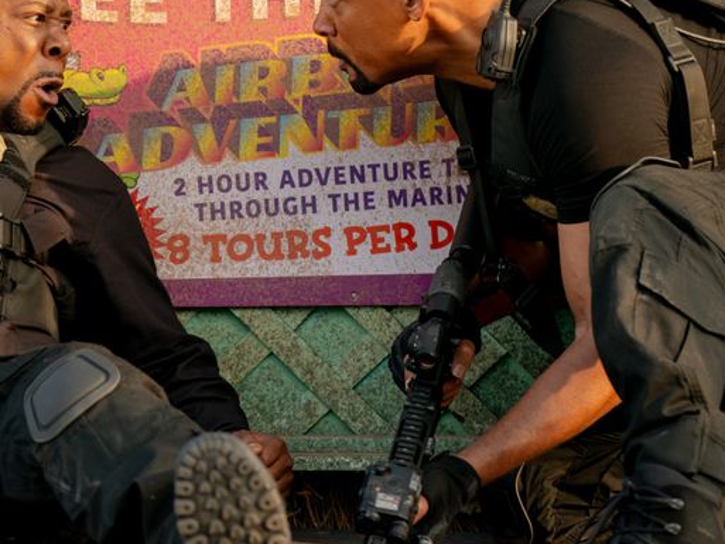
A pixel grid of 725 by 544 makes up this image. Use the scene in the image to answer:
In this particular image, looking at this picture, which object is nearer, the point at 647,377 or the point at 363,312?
the point at 647,377

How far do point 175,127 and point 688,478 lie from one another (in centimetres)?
145

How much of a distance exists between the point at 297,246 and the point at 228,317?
0.20 meters

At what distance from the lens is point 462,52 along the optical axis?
12.7 ft

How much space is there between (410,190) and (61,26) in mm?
740

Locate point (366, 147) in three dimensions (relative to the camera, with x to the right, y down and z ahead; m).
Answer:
(0.01, -0.24, 4.27)

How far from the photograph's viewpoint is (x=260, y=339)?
430 cm

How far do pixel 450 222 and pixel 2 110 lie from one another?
34.8 inches

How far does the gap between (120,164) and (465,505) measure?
3.54 feet

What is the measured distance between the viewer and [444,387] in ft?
12.5

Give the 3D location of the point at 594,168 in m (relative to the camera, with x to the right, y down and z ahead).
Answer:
(0.37, -0.16, 3.53)

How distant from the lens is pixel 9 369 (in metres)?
3.63

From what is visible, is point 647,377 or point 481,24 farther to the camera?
point 481,24

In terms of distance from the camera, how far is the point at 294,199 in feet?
14.0

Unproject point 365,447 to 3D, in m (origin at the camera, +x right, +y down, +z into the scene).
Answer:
(0.01, 0.34, 4.28)

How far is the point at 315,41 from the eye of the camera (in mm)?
4246

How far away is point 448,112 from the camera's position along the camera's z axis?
13.4ft

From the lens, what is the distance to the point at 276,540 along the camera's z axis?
289 cm

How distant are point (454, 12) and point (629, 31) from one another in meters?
0.34

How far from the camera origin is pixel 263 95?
4.26m

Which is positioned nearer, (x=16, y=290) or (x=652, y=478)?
(x=652, y=478)
